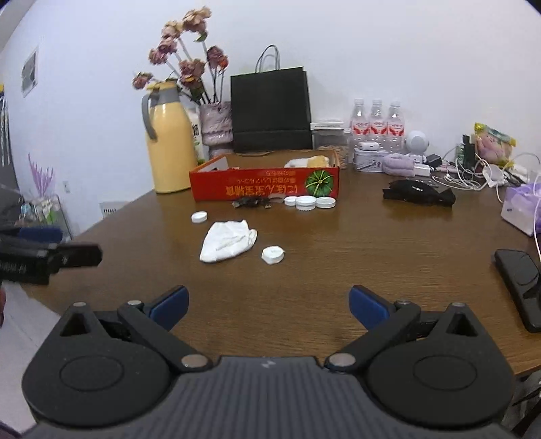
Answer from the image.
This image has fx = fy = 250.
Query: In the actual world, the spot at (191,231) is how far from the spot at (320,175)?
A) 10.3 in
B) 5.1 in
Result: A
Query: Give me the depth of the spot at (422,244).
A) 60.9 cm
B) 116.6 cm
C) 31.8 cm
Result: C
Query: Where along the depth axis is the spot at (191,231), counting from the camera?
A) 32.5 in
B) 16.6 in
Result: B
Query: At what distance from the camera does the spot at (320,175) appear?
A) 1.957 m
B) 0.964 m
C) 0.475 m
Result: C
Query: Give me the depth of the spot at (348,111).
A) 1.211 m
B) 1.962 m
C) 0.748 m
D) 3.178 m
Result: C
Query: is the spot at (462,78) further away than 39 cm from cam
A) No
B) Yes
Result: B
